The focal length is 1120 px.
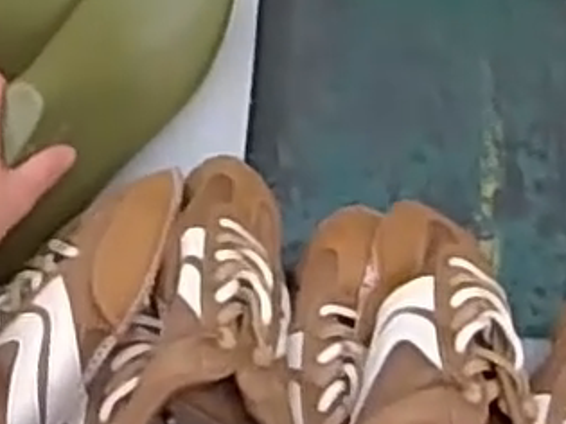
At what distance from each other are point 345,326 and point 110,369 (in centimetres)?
12.4

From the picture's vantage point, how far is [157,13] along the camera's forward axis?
2.043 feet

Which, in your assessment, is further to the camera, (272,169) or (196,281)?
(272,169)

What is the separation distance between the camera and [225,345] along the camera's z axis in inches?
19.77

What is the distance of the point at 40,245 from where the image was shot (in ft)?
1.961

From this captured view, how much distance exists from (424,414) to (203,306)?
0.111 m

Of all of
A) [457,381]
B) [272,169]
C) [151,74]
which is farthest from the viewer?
[272,169]

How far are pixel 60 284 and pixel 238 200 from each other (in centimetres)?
10.5

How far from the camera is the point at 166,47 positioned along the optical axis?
0.623 metres

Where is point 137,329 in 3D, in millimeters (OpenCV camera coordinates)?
(-74, 60, 567)

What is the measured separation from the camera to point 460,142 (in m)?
0.716

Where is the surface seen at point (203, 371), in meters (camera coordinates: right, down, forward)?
(-0.035, 0.071, 0.499)

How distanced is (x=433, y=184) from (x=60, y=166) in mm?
246

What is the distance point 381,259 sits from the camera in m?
0.602

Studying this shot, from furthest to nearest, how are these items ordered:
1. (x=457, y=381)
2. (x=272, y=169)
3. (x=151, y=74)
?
(x=272, y=169) > (x=151, y=74) > (x=457, y=381)

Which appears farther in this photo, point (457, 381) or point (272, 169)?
point (272, 169)

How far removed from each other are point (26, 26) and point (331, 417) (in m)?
0.282

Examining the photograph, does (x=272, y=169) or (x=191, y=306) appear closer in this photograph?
(x=191, y=306)

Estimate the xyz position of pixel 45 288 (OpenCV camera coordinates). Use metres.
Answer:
(-0.119, 0.038, 0.552)

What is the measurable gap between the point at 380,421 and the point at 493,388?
0.195 feet

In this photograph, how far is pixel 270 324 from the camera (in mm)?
539

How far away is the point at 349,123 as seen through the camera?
0.722 metres

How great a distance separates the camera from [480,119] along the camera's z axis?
723mm
